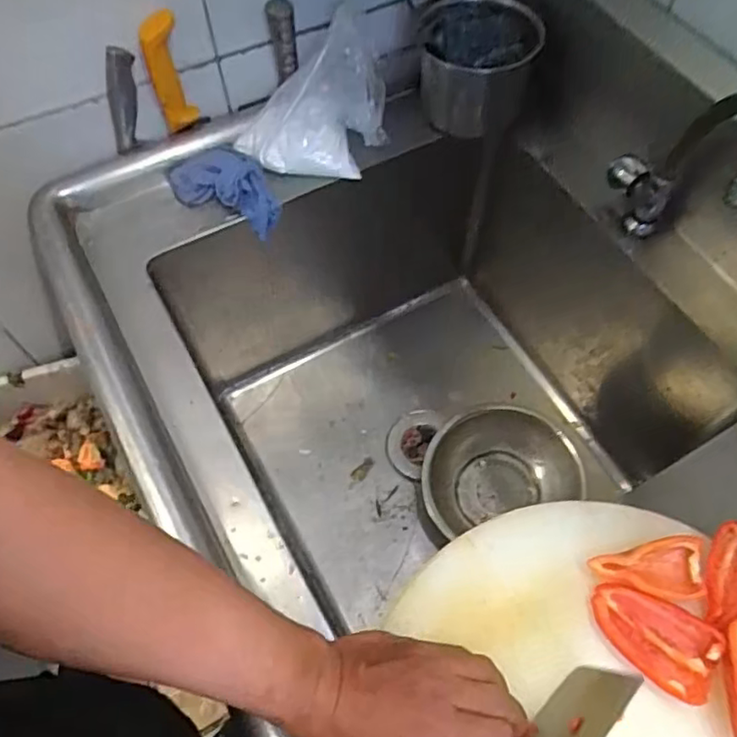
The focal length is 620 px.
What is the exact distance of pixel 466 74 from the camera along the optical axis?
736mm

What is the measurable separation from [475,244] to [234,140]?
42.0 cm

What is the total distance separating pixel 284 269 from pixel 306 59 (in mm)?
259

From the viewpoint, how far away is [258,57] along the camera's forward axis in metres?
0.731

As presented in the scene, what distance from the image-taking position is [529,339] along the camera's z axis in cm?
109.6

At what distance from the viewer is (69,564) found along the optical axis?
0.297 m

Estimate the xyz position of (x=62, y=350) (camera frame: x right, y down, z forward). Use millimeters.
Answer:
(-452, -25, 937)

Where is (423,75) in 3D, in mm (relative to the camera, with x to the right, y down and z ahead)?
(68, -358, 768)

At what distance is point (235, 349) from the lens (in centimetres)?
94.4

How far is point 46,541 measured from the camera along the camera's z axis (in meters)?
0.291

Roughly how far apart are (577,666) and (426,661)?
0.400ft

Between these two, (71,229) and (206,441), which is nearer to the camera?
(206,441)

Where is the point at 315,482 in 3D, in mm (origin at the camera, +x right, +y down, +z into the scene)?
(-80, 174, 937)

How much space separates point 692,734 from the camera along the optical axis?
1.388 ft

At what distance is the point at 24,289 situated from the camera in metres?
0.846

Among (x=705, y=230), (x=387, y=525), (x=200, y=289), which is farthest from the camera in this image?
(x=387, y=525)

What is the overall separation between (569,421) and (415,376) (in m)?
0.262

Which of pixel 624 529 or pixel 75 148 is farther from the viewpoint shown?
pixel 75 148

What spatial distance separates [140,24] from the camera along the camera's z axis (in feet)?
2.186

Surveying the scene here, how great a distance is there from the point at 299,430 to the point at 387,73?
1.699 feet

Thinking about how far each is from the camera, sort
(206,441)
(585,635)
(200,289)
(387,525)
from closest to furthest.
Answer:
1. (585,635)
2. (206,441)
3. (200,289)
4. (387,525)

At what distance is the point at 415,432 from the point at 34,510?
0.712 m
